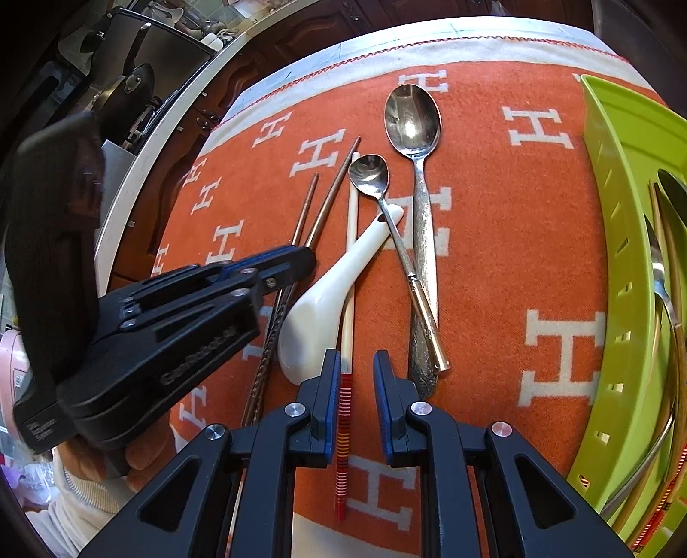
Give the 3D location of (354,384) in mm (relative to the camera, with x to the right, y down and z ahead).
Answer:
(0, 48, 135)

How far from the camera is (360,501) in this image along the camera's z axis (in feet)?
0.372

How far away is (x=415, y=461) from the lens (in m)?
0.068

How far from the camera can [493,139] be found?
133 mm

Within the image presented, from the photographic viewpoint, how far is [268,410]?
15.5 cm

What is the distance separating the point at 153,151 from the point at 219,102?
257mm

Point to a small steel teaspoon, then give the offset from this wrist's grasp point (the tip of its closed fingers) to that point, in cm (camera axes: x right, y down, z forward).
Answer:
(369, 174), offset (0.9, -11.4, 2.9)

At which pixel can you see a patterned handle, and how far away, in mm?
[424, 232], 136 mm

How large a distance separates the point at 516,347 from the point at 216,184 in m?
0.337

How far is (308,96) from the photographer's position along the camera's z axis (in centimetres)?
24.3

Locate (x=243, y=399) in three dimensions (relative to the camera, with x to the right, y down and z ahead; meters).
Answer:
(-0.080, 0.075, 0.167)

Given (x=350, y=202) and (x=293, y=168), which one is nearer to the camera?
(x=350, y=202)

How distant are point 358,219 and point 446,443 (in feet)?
0.441

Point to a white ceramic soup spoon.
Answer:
(326, 292)

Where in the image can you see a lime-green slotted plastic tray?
[618, 266]

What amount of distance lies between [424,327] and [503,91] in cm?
19.6

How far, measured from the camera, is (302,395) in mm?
90

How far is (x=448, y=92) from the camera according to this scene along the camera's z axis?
15.8 cm

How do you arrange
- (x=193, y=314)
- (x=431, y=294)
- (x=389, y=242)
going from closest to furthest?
(x=193, y=314), (x=431, y=294), (x=389, y=242)

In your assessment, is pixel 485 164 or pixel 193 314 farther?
pixel 485 164

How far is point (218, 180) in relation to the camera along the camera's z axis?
27.4cm
